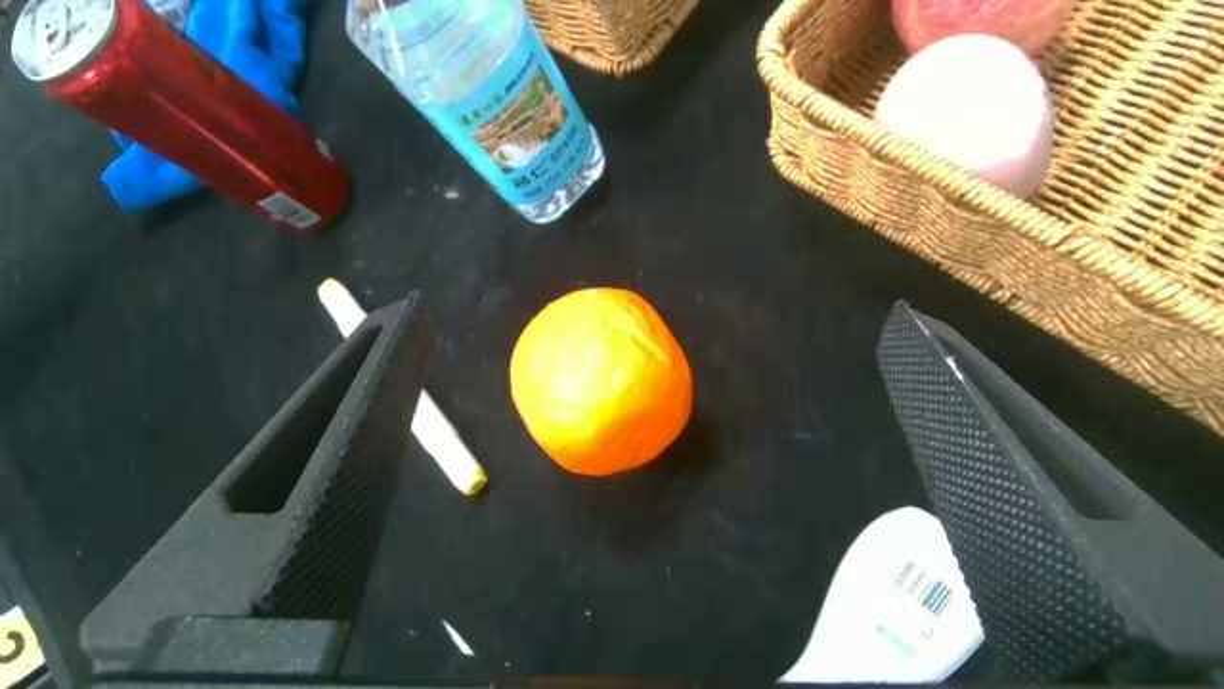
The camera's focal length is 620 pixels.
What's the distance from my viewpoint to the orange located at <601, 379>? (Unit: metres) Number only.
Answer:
0.23
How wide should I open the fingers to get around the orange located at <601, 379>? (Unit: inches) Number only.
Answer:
3
